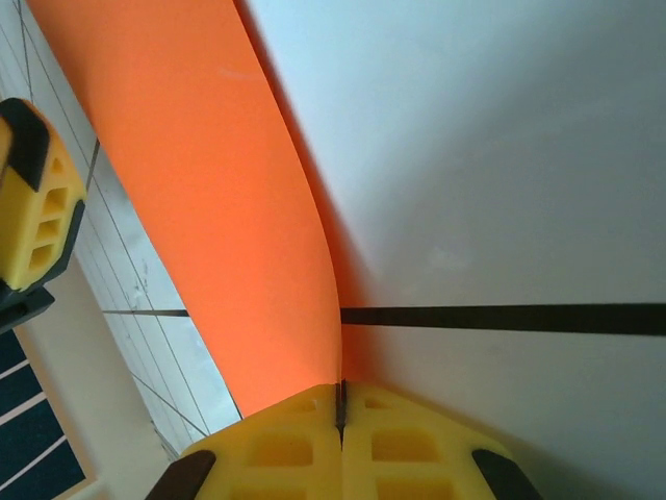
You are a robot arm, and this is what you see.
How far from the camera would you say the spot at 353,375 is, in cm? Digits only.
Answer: 9.7
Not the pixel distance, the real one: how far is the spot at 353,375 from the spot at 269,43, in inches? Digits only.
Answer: 2.9
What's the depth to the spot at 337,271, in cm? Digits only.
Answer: 8.6
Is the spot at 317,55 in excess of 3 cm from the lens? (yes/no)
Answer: yes
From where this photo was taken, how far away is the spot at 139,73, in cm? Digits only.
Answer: 11.6
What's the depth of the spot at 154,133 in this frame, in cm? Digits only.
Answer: 12.5
